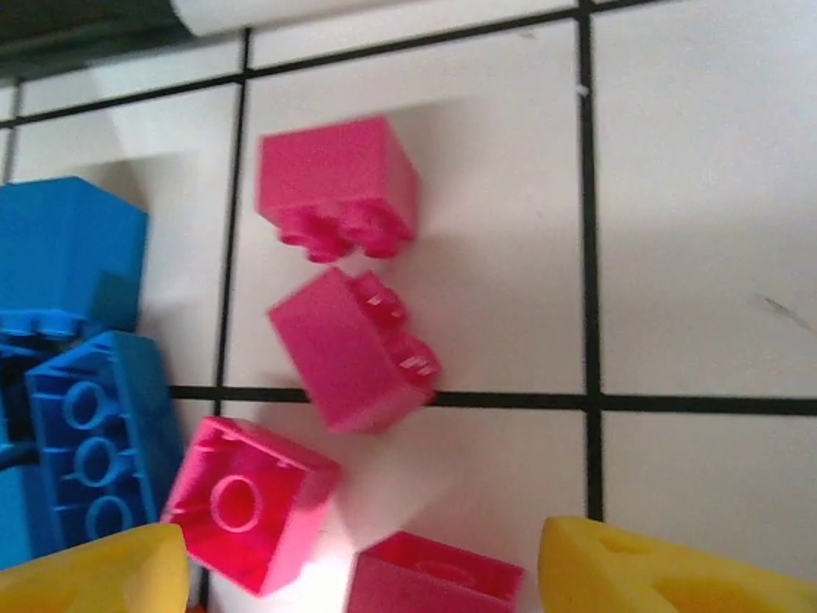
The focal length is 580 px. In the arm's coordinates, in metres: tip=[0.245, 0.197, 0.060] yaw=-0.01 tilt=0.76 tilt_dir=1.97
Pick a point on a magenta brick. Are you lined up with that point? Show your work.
Magenta brick: pixel (430, 607)
Spot straight below the gripper: (434, 523)
Gap right in the picture ~ 0.006 m
Gap up in the picture ~ -0.012 m
Picture right, in the arm's axes = (cos(yaw), sin(yaw)) = (cos(-0.01), sin(-0.01)) = (1.000, -0.010)
Picture up, in the arm's axes = (-sin(yaw), cos(yaw)) = (0.010, 1.000)
Move = gap right * picture right + gap up * picture up = 0.006 * (1.000, -0.010) + (-0.012) * (0.010, 1.000) = (0.006, -0.012) m
Goal = tip + move = (0.245, 0.197) + (0.006, -0.012) = (0.251, 0.185) m
Length of the move = sqrt(0.006**2 + (-0.012)**2) = 0.013 m
Lined up (within 0.02 m)? 0.013 < 0.02, so yes
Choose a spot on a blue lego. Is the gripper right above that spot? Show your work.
Blue lego: pixel (101, 399)
Spot straight below the gripper: (434, 523)
Gap right in the picture ~ -0.082 m
Gap up in the picture ~ 0.032 m
Picture right, in the arm's axes = (cos(yaw), sin(yaw)) = (cos(-0.01), sin(-0.01)) = (1.000, -0.010)
Picture up, in the arm's axes = (-sin(yaw), cos(yaw)) = (0.010, 1.000)
Move = gap right * picture right + gap up * picture up = -0.082 * (1.000, -0.010) + 0.032 * (0.010, 1.000) = (-0.082, 0.033) m
Goal = tip + move = (0.245, 0.197) + (-0.082, 0.033) = (0.163, 0.230) m
Length of the move = sqrt((-0.082)**2 + 0.033**2) = 0.088 m
Lined up (within 0.02 m)? 0.088 >= 0.02, so no
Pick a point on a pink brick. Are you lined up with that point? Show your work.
Pink brick: pixel (251, 493)
Spot straight below the gripper: (434, 523)
Gap right in the picture ~ -0.039 m
Gap up in the picture ~ 0.008 m
Picture right, in the arm's axes = (cos(yaw), sin(yaw)) = (cos(-0.01), sin(-0.01)) = (1.000, -0.010)
Picture up, in the arm's axes = (-sin(yaw), cos(yaw)) = (0.010, 1.000)
Move = gap right * picture right + gap up * picture up = -0.039 * (1.000, -0.010) + 0.008 * (0.010, 1.000) = (-0.039, 0.008) m
Goal = tip + move = (0.245, 0.197) + (-0.039, 0.008) = (0.206, 0.205) m
Length of the move = sqrt((-0.039)**2 + 0.008**2) = 0.040 m
Lined up (within 0.02 m)? 0.040 >= 0.02, so no
